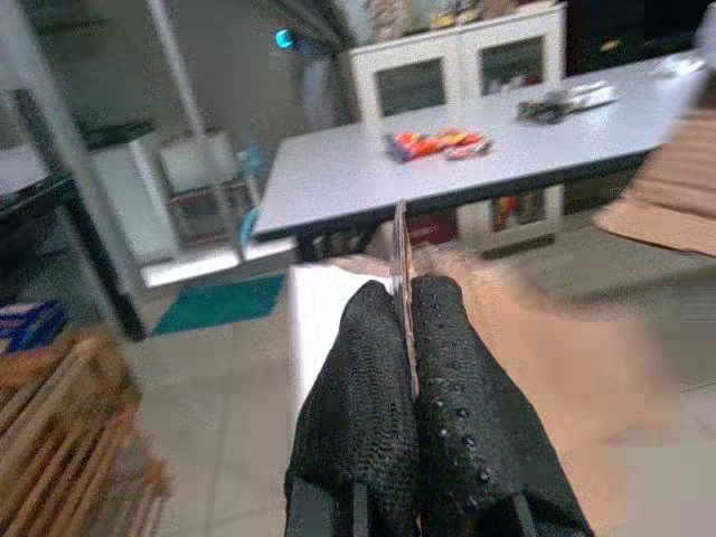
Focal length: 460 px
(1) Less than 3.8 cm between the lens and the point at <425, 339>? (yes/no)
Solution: no
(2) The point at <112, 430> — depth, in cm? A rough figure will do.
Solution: approximately 96 cm
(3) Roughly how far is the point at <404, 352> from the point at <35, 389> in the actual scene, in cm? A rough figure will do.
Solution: approximately 98 cm
